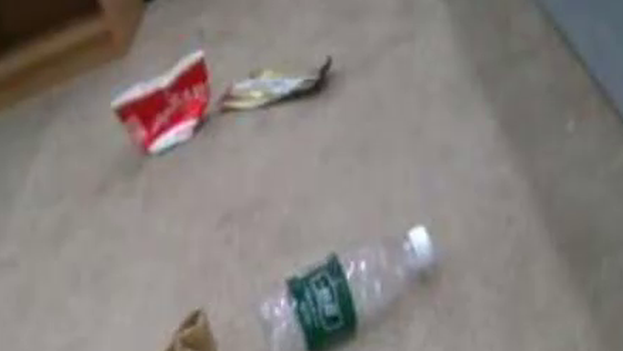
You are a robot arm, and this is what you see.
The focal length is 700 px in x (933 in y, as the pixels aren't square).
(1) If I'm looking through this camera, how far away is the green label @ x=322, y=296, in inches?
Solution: 25.6 in.
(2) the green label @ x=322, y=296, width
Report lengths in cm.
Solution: 5.2 cm wide.
